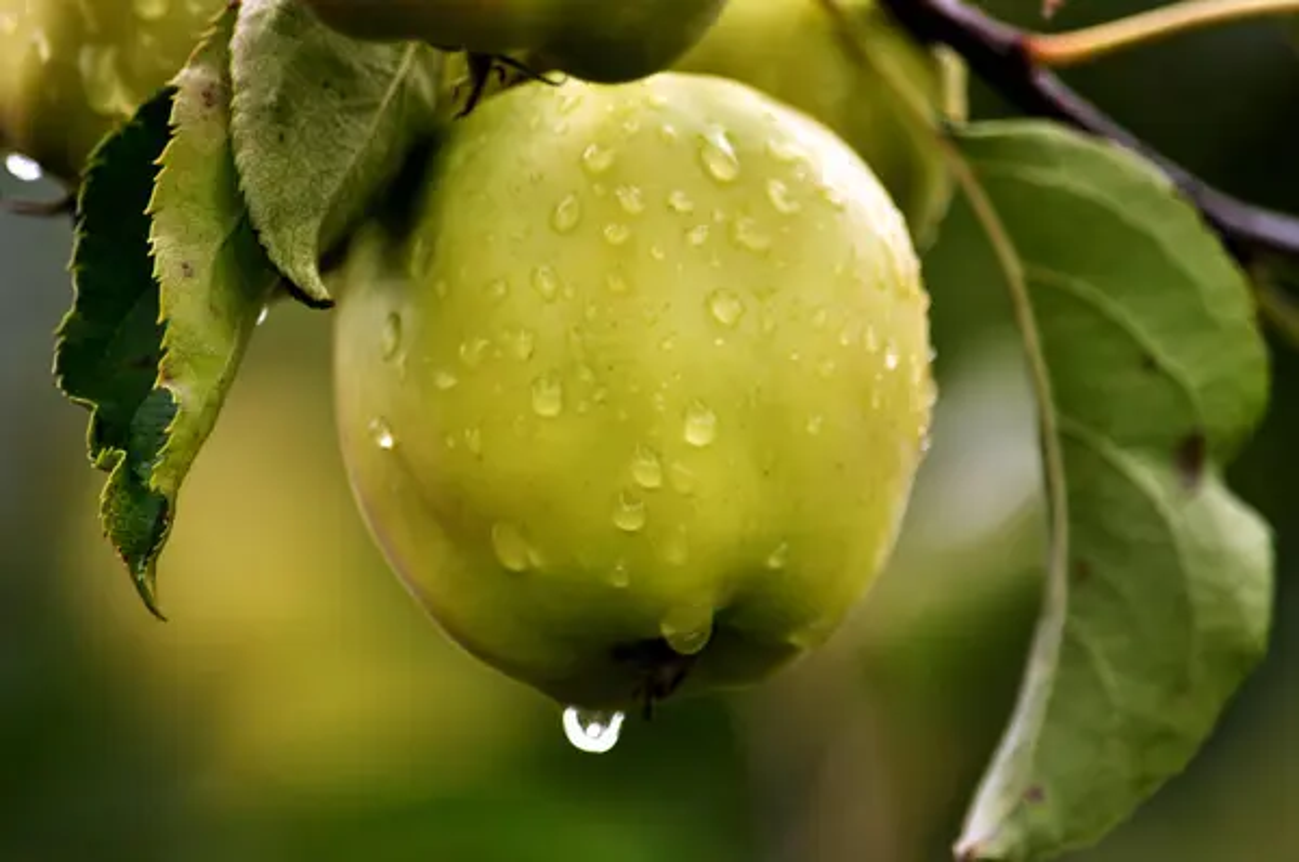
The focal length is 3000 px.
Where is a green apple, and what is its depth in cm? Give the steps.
Location: (635, 386)
Edge pixels: (600, 707), (670, 74)
Size in the image = sqrt((670 - 600)^2 + (707 - 74)^2) = 637 px
Real size ≈ 7.2 cm
Depth = focal length * real size / size in the image = 3000 * 7.2 / 637 = 33.9 cm
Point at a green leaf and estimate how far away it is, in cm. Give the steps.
Location: (120, 332)
Edge pixels: (120, 128), (154, 609)
Size in the image = sqrt((154 - 120)^2 + (609 - 128)^2) = 482 px
Real size ≈ 5.2 cm
Depth = focal length * real size / size in the image = 3000 * 5.2 / 482 = 32.4 cm
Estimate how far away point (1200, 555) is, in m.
0.409
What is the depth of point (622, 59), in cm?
30.8
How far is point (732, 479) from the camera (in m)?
0.334
